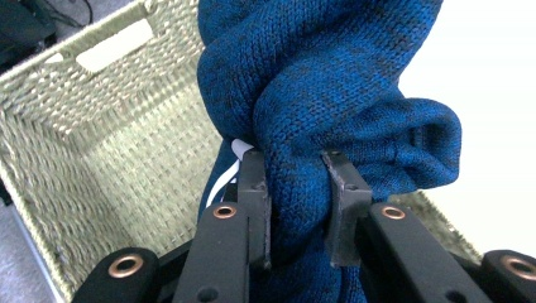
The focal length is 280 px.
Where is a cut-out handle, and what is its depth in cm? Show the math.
Location: (114, 51)
Endpoints: (82, 66), (150, 27)
Apparent size = √((150 - 82)² + (66 - 27)²) = 78 px
True size ≈ 8.1 cm
Distance = focal length × true size / apparent size = 280 × 8.1 / 78 = 29.1 cm
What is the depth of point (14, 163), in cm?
23.5
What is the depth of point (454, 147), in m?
0.110
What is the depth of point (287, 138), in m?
0.084
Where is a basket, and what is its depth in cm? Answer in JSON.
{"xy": [95, 145], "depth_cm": 34.6}
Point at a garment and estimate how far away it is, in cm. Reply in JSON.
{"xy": [329, 119], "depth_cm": 8.4}
